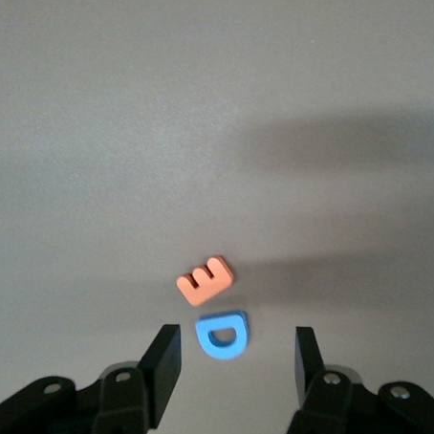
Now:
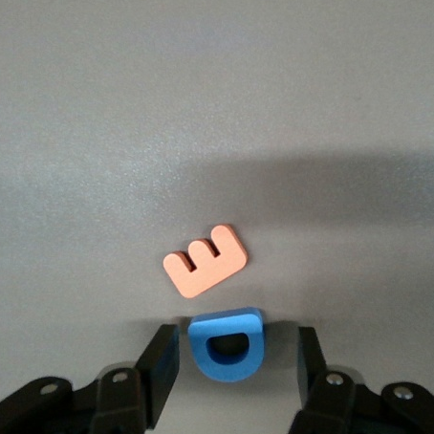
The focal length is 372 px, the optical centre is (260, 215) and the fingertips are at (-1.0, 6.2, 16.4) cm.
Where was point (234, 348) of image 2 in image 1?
[227, 337]
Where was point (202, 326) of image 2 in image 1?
[205, 323]
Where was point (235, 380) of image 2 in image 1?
[228, 358]
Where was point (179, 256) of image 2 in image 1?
[186, 278]
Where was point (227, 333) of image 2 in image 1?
[222, 327]
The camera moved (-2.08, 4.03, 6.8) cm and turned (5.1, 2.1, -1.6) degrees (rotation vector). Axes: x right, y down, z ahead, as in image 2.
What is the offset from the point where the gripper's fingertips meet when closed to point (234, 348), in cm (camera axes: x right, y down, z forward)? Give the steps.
Match in image 1: (227, 337)
Lens distortion: small
Without the rotation = (227, 337) rotated by (-5.1, -2.1, 1.6) degrees = (208, 374)
Disparity in x = 208 - 234 = -26 px
Pixels from centre = 208 - 260 = -52 px
Depth = (focal length × move right - pixels from centre × move ahead) / disparity = (372 × (-2.08) - (-52) × 6.8) / (-26) = (-773.76 - (-353.6)) / (-26) = -420.16 / (-26) = 16.2 cm
Right of the camera = (x - centre x) × depth / focal length = (234 - 260) × 16.2 / 372 = -1.1 cm
Down from the camera = (y - centre y) × depth / focal length = (348 - 215) × 16.2 / 372 = 5.8 cm
Offset = (right, down, depth) - fingertips = (-1.1, 5.8, 16.2) - (-1.0, 6.2, 16.4) = (-0.1, -0.4, -0.2) cm
Between the fingers? yes
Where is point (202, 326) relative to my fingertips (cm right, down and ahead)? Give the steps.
Match in image 1: (205, 323)
Lens distortion: small
Without the rotation = (205, 323) rotated by (-5.1, -2.1, 1.6) degrees = (185, 359)
Disparity in y = 359 - 326 = 33 px
Pixels from centre = 359 - 215 = 144 px
Depth = (focal length × move down - pixels from centre × move ahead) / disparity = (372 × 4.03 - 144 × 6.8) / 33 = (1499.16 - 979.2) / 33 = 519.96 / 33 = 15.8 cm
Right of the camera = (x - centre x) × depth / focal length = (202 - 260) × 15.8 / 372 = -2.5 cm
Down from the camera = (y - centre y) × depth / focal length = (326 - 215) × 15.8 / 372 = 4.7 cm
Offset = (right, down, depth) - fingertips = (-2.5, 4.7, 15.8) - (-1.0, 6.2, 16.4) = (-1.5, -1.5, -0.6) cm
Between the fingers? maybe
